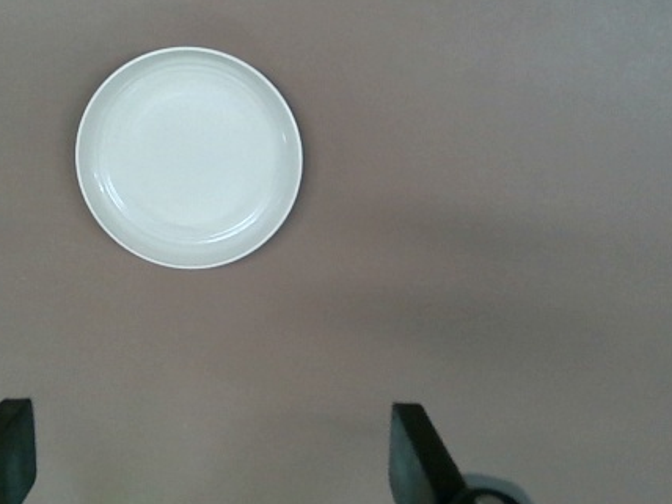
In the image from the wrist camera, what shift lines the gripper up on the plate @ 189,153?
Answer: About 48mm to the left and 53mm up.
Would the plate @ 189,153 remain out ahead of the end effector after it moves 180mm forward? Reply YES or NO.
Answer: YES
